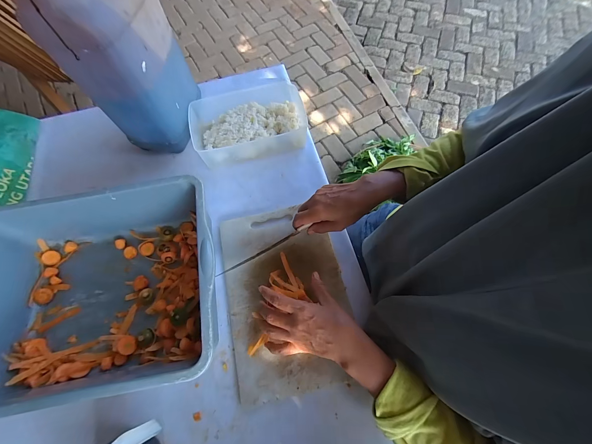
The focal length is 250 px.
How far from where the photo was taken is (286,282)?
16.19 inches

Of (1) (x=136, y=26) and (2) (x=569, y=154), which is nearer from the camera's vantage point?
(2) (x=569, y=154)

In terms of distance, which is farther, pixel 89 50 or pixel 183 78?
pixel 183 78

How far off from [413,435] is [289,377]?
0.167 metres

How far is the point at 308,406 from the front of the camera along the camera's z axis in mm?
365

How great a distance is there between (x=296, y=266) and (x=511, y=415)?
29.7 cm

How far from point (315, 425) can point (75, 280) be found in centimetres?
45.8

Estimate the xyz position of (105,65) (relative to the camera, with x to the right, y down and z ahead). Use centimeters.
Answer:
(-26.1, -21.5, 34.3)

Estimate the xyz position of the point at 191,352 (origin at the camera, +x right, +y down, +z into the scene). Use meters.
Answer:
(-0.146, 0.182, 0.350)

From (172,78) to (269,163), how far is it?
0.226m

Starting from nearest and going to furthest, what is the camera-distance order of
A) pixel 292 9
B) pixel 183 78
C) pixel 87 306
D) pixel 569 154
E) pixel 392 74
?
pixel 569 154
pixel 87 306
pixel 183 78
pixel 392 74
pixel 292 9

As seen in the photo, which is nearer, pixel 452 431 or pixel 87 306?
pixel 452 431

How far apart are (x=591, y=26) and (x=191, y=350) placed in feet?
9.679

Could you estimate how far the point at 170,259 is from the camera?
0.429 metres

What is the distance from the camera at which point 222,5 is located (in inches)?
80.15

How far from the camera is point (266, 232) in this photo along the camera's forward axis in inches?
17.92

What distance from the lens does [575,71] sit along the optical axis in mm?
191

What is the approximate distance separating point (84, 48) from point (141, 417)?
0.502 m

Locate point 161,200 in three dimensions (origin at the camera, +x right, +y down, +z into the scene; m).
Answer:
(-0.217, -0.035, 0.406)

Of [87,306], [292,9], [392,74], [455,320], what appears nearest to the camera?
[455,320]

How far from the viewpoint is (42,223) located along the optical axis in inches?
15.84

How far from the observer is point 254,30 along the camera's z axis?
186.8 cm

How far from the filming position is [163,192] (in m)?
0.389
